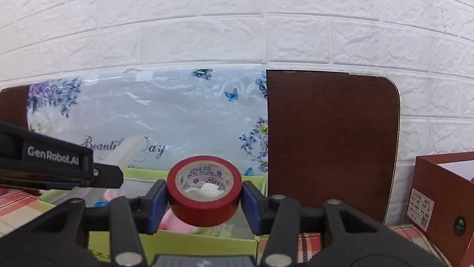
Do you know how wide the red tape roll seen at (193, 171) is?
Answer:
1.5 inches
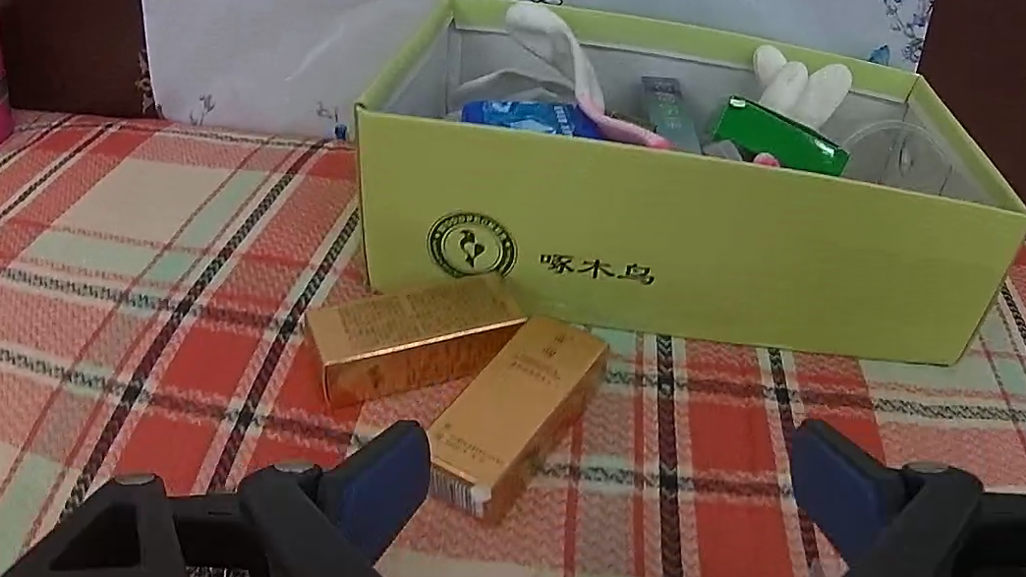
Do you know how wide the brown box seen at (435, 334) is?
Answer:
1.4 inches
